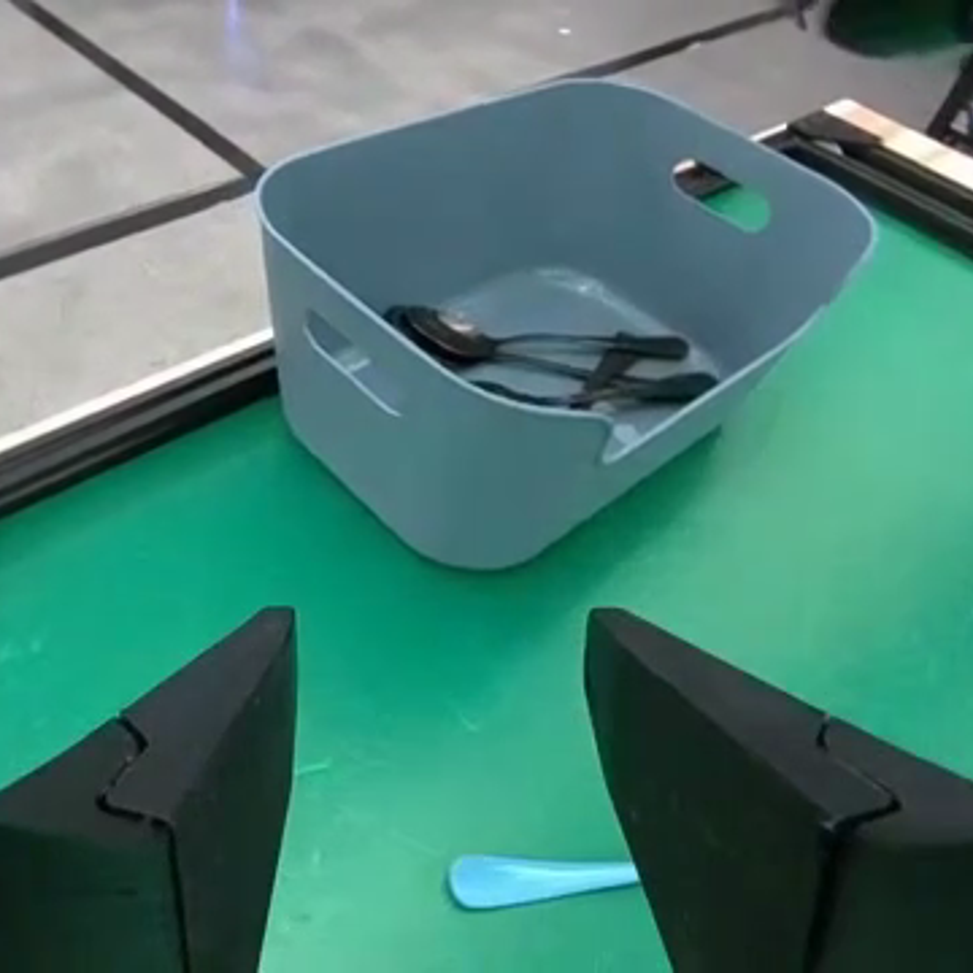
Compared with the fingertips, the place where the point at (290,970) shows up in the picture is lower.
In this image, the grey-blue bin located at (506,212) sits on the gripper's right.
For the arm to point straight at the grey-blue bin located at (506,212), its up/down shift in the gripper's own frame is 3.7 cm up.
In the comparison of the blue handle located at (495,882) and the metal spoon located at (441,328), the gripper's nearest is the blue handle.
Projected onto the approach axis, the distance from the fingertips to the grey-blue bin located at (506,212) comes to 41.7 cm.
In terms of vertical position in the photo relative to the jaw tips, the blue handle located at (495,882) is further down.
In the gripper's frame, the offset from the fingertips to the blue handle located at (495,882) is 3.4 cm right, 17.0 cm down and 13.7 cm forward.
